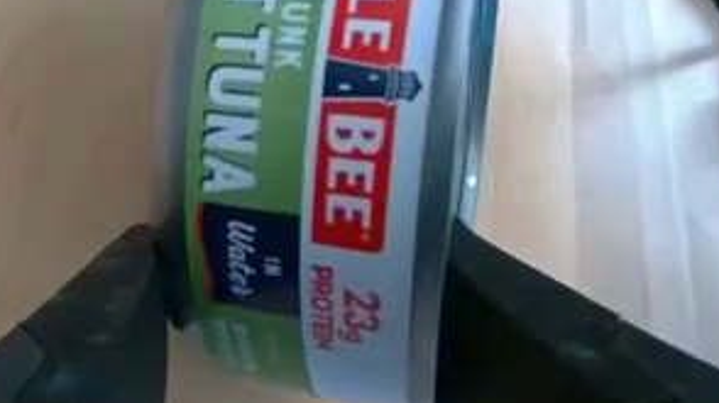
[request] hey which is further back, the surface at column 311, row 86 or the surface at column 45, row 203
[reply] the surface at column 45, row 203
[request] How far away from the viewer does the surface at column 81, row 37 sit?
[reply] 12.0 centimetres
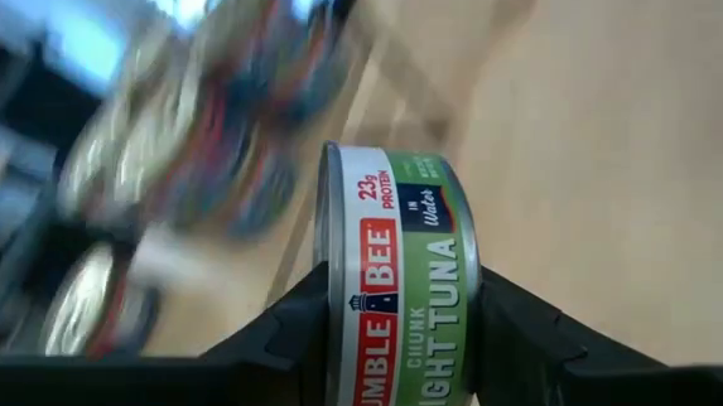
[request] hey which is further back, the surface at column 694, row 135 or the surface at column 355, row 373
[reply] the surface at column 694, row 135
[request] How far away from the viewer does the surface at column 365, row 151 sit?
[reply] 10.3 centimetres
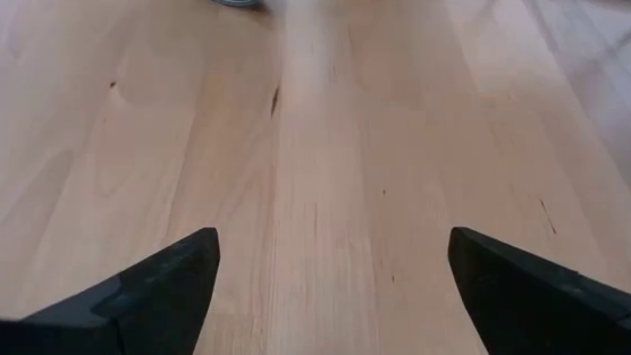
[request] hey which is further back, the surface at column 205, row 216 or the surface at column 533, row 303
[reply] the surface at column 205, row 216
[request] How far away from the viewer does the surface at column 538, row 158 sit?
[reply] 24.9 centimetres
